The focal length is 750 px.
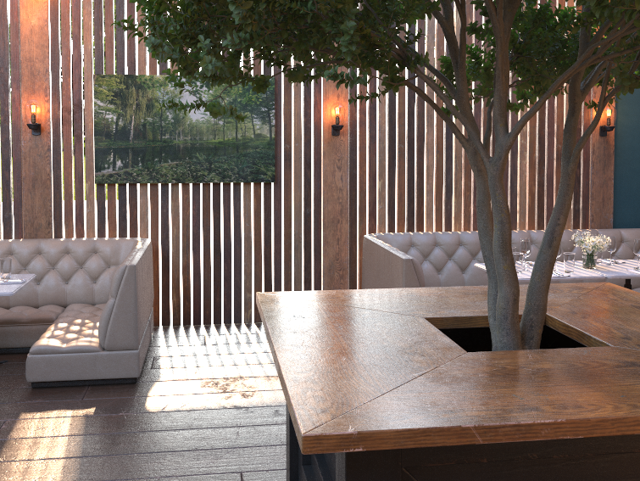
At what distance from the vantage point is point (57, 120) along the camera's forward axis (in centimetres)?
676

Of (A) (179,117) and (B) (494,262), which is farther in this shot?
(A) (179,117)

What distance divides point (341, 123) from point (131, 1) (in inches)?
170

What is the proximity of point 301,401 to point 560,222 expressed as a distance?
4.16 feet

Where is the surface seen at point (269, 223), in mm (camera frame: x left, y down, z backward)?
(484, -164, -7158)

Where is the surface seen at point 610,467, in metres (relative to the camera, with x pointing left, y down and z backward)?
(-0.80, 0.62, -2.12)

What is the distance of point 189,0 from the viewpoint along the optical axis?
237cm

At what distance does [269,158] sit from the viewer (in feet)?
23.0

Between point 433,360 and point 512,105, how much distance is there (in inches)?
53.4

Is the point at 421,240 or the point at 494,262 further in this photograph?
the point at 421,240

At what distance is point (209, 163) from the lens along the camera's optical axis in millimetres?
6943

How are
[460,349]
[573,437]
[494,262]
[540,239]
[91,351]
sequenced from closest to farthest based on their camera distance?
1. [573,437]
2. [460,349]
3. [494,262]
4. [91,351]
5. [540,239]

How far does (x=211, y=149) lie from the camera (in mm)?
6927

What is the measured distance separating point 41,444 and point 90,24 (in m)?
3.93

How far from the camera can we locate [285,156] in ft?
23.3

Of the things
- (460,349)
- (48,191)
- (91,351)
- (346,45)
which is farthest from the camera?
(48,191)

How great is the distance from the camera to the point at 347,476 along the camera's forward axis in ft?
6.47

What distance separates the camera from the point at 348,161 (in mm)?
7231

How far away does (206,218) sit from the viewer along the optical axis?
7065 mm

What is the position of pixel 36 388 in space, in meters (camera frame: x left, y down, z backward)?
(1.97, 1.03, -5.32)

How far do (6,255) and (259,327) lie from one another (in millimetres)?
2342

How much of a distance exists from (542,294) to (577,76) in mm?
824

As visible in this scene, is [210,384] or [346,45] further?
[210,384]
